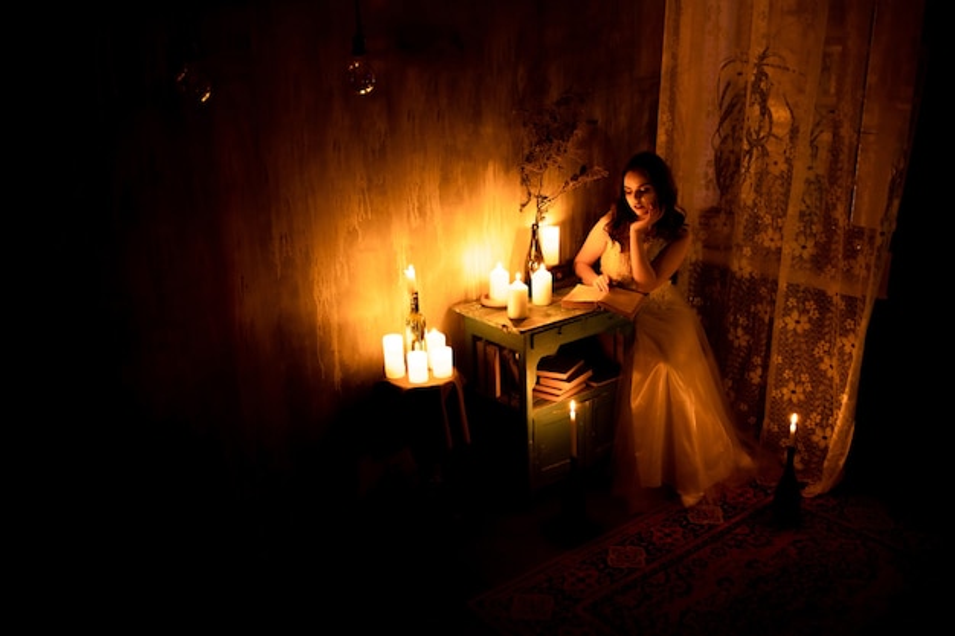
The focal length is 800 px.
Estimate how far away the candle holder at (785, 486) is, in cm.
325.6
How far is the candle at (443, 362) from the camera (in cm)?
319.5
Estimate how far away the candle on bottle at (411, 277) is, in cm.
319.9
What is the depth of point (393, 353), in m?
3.19
